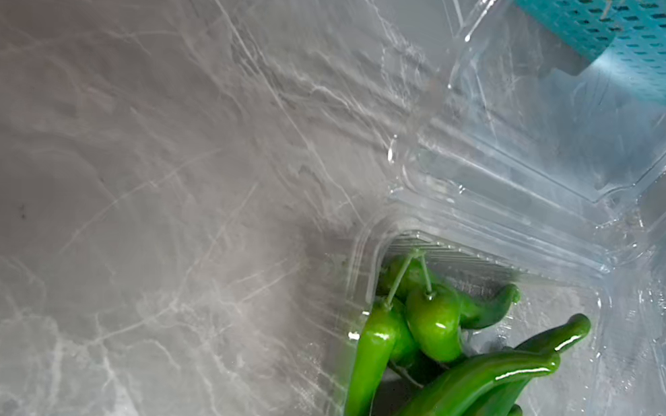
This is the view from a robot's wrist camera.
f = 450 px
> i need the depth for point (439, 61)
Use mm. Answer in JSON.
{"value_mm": 229}
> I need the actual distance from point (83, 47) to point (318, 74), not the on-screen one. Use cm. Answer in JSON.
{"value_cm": 8.0}
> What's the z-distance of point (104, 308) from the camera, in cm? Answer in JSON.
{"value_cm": 15.9}
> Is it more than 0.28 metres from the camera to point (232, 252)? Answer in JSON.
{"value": false}
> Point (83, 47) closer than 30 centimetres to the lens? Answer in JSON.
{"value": true}
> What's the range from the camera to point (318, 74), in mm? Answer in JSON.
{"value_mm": 196}
